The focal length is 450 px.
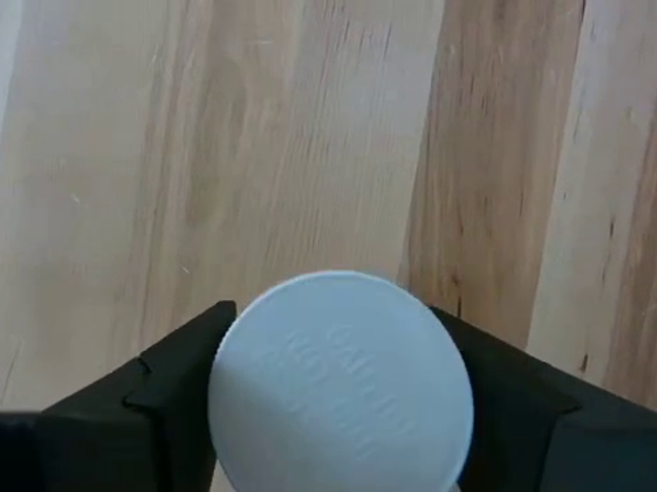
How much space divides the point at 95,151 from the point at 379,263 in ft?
0.323

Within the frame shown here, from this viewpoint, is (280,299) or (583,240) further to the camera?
(583,240)

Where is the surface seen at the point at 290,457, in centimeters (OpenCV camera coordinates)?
(-0.7, 3.6, 7.4)

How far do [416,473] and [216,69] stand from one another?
0.127 meters

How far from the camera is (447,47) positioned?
14.6cm

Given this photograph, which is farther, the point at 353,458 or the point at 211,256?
the point at 211,256

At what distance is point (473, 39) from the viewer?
0.147 metres

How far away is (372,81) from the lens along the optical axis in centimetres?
14.4

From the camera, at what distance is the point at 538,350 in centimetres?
14.5

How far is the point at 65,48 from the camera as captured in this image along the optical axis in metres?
0.138

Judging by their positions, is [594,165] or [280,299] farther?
[594,165]

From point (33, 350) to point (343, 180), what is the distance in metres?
0.114

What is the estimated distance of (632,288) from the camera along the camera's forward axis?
14.8 centimetres

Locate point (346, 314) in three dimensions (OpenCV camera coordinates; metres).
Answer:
(0.003, 0.012, 0.078)

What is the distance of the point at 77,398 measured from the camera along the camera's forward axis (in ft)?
0.192

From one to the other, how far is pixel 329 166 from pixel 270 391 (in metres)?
0.085

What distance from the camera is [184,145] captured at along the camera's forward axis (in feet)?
0.459
